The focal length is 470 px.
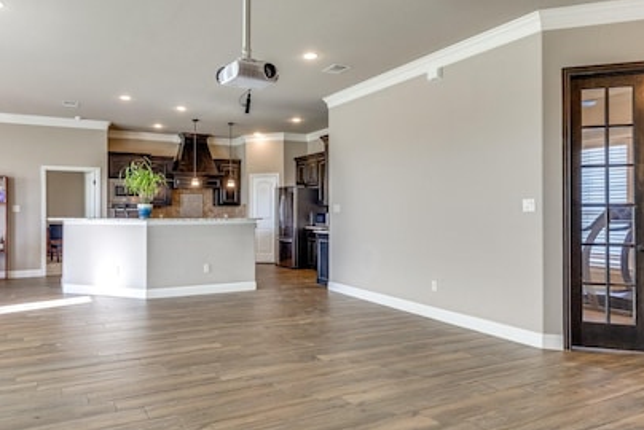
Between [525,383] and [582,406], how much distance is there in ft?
1.36

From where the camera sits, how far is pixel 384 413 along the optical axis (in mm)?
2871

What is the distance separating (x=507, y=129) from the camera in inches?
186

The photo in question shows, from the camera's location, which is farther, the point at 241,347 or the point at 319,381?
the point at 241,347

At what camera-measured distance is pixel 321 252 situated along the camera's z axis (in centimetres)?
794

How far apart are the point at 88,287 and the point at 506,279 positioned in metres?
5.37

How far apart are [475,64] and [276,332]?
10.9ft

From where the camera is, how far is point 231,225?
6.96 metres

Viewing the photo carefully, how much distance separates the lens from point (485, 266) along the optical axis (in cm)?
494

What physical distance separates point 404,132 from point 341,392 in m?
3.58

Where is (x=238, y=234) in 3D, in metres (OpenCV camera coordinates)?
(-1.28, 0.30, 6.99)

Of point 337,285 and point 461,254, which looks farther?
point 337,285

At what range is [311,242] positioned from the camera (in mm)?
9943

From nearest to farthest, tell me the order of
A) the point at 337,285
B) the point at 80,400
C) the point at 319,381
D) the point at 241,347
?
the point at 80,400 < the point at 319,381 < the point at 241,347 < the point at 337,285

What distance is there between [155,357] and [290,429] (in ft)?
5.32

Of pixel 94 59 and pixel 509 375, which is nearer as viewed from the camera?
pixel 509 375

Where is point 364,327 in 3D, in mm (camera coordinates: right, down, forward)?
(397, 1145, 4961)

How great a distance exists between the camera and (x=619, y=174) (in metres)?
4.41

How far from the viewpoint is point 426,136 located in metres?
5.59

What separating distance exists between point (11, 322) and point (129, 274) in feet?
5.85

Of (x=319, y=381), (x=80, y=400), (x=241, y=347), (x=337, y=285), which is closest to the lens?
(x=80, y=400)

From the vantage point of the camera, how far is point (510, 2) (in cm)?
413

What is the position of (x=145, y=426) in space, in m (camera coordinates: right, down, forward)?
(-0.98, 1.17, 2.52)
